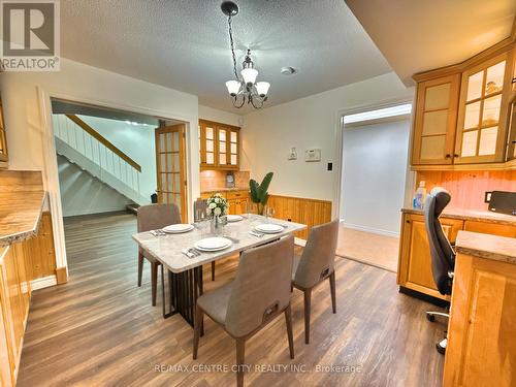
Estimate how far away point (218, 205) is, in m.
1.766
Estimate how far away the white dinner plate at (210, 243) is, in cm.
146.9
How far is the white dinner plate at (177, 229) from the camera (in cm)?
183.8
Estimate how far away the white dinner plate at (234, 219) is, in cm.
226.5
